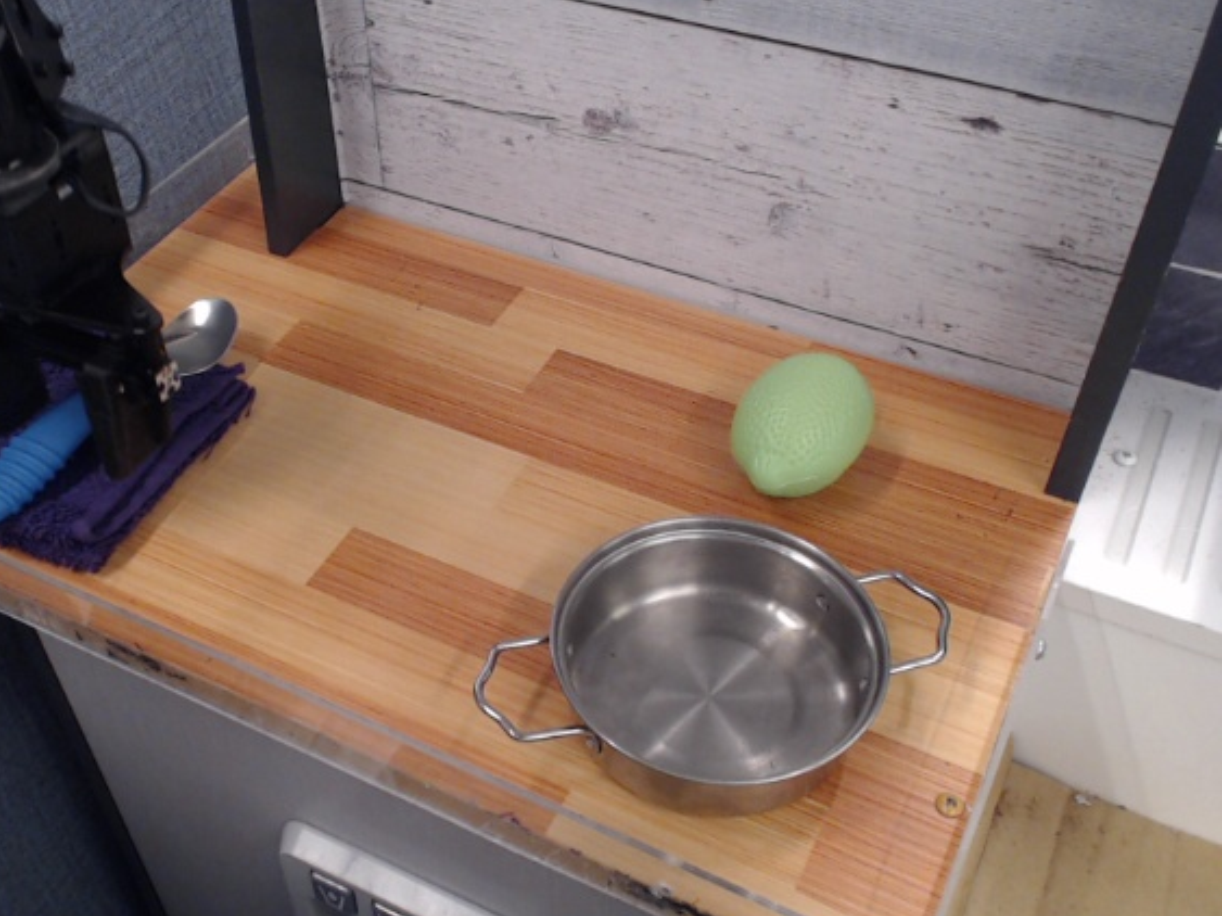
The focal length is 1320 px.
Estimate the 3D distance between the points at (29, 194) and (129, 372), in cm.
6.1
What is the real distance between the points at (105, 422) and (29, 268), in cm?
5.4
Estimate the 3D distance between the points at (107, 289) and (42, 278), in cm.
2.0
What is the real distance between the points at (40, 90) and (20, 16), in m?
0.02
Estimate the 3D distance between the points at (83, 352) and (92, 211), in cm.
4.5
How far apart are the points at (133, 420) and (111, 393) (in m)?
0.03
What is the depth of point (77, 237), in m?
0.42
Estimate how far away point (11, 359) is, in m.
0.46
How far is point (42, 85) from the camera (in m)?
0.38
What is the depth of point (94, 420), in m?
0.43
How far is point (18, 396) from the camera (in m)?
0.47
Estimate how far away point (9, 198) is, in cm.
38.5
